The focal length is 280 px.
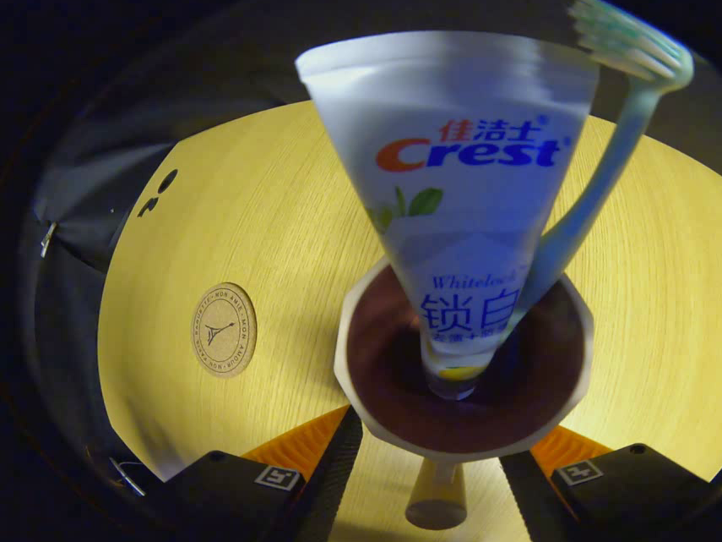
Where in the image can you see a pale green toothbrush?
(597, 179)

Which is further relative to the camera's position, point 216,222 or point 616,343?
point 216,222

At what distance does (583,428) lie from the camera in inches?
4.06

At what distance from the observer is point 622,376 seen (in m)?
0.104

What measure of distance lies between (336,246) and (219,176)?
0.233 m

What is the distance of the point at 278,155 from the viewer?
0.276 meters

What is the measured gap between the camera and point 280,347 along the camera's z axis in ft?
0.633

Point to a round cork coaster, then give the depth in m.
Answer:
(225, 329), 0.215 m

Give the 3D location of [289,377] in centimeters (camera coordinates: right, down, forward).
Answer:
(-5.7, 8.7, 18.3)

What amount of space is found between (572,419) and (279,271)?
250 millimetres

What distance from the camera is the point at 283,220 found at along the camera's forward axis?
234 mm

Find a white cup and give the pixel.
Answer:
(461, 446)

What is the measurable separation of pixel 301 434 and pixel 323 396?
0.226 feet

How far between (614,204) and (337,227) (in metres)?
0.234

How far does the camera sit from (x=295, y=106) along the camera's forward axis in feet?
1.039

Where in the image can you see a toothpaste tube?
(461, 205)

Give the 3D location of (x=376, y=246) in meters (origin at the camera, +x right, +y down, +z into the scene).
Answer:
(0.011, -0.020, 0.196)

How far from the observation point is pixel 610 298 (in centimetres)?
12.7

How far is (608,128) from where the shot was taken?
6.56 inches

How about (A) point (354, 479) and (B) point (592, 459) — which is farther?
(A) point (354, 479)
